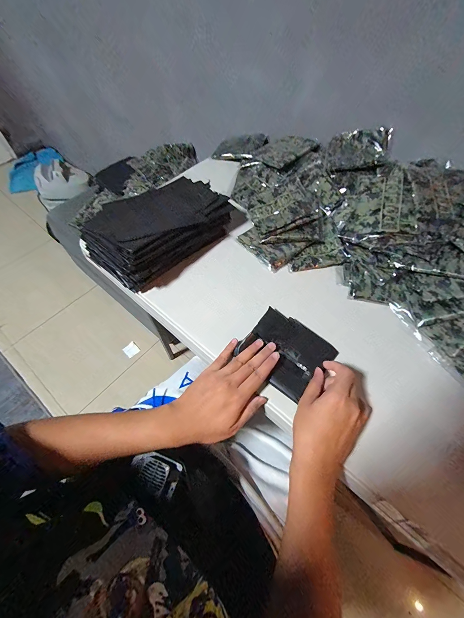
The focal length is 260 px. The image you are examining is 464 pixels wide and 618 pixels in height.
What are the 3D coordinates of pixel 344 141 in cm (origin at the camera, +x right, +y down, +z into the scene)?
(26.6, -39.7, 60.8)

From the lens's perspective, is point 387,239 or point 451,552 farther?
point 387,239

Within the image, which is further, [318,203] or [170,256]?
[318,203]

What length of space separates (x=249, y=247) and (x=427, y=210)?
331 millimetres

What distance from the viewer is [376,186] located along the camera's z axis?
508 mm

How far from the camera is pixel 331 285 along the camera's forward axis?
527mm

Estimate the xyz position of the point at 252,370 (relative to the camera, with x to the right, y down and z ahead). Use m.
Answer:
(0.032, 0.096, 0.401)

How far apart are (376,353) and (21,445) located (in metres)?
0.567

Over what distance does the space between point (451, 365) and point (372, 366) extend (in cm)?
11.6

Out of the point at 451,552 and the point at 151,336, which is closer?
the point at 451,552

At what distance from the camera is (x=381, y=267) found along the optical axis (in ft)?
1.668

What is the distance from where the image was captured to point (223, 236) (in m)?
0.584

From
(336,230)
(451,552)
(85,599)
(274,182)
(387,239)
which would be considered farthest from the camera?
(274,182)

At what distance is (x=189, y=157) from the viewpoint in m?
0.993

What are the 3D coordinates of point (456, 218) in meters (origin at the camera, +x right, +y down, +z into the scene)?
(0.401, -0.161, 0.460)

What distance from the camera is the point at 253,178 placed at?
0.647m

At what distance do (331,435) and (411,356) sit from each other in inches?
9.61

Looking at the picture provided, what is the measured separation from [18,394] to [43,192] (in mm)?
1023

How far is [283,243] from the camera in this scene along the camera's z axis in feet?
1.819

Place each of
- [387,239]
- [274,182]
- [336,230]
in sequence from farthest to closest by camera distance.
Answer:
[274,182], [336,230], [387,239]

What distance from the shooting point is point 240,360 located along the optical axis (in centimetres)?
41.3

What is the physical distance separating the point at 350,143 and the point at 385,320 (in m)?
0.431

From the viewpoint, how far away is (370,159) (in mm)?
562
